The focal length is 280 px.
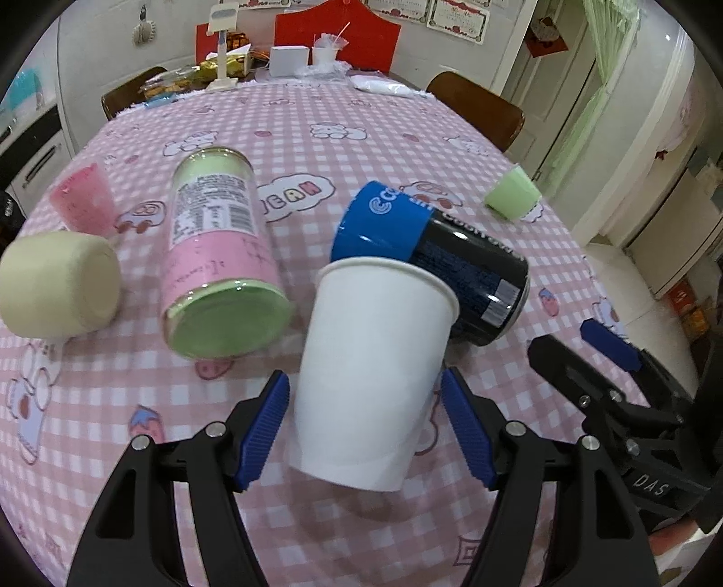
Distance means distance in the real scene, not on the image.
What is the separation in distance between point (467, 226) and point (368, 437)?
123 mm

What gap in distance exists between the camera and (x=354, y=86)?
0.492 meters

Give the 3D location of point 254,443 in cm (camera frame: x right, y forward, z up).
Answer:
(-3.4, 7.4, -4.4)

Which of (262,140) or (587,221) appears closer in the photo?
(262,140)

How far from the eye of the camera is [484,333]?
0.477ft

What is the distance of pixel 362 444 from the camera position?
9.3 centimetres

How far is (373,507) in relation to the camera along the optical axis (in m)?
0.117

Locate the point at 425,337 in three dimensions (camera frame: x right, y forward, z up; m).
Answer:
(0.024, 0.108, -0.014)

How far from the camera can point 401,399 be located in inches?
3.92

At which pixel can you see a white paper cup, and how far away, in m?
[371, 375], 0.099 m

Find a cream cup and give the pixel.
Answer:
(59, 289)

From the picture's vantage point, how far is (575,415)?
0.163 meters

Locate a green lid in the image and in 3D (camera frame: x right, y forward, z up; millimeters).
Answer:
(230, 322), at (-61, 116, -9)

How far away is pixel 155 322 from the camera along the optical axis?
0.147 meters

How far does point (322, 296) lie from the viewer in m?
0.118

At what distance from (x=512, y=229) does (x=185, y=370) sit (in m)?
0.329

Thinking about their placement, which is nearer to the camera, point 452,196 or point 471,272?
point 471,272

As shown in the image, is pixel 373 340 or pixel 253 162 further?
pixel 253 162

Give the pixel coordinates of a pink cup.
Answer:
(84, 206)

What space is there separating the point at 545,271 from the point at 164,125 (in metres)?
0.597

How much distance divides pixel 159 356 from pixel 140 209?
168mm
